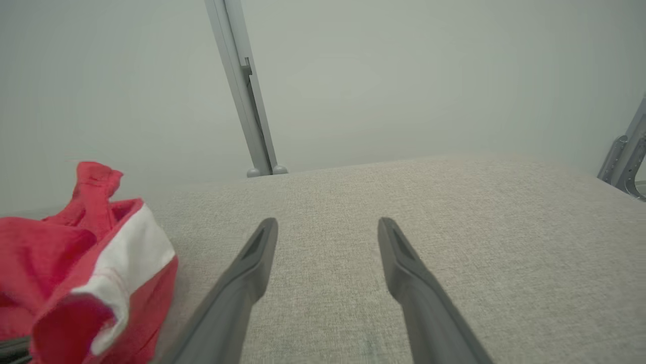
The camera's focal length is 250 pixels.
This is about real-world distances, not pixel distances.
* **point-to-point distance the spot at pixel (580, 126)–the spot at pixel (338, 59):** 26.2 inches.
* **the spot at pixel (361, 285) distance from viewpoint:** 6.7 inches.
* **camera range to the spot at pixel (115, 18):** 19.4 inches.
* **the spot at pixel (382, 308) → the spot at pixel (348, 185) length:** 6.7 inches.
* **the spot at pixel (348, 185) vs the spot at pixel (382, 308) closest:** The spot at pixel (382, 308).
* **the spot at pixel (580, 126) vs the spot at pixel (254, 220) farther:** The spot at pixel (580, 126).
